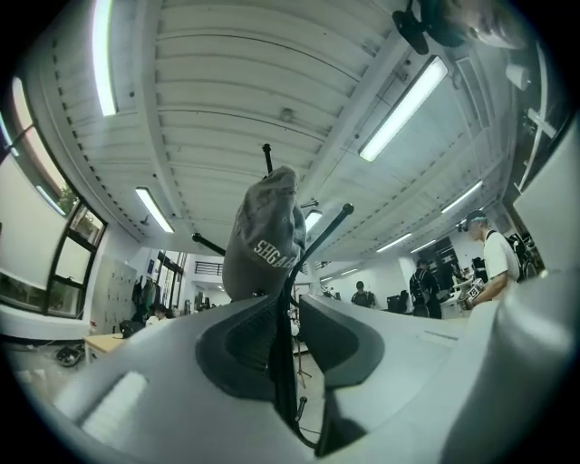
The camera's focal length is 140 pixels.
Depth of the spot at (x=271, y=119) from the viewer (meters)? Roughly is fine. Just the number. 1.1
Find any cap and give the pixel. (x=265, y=237)
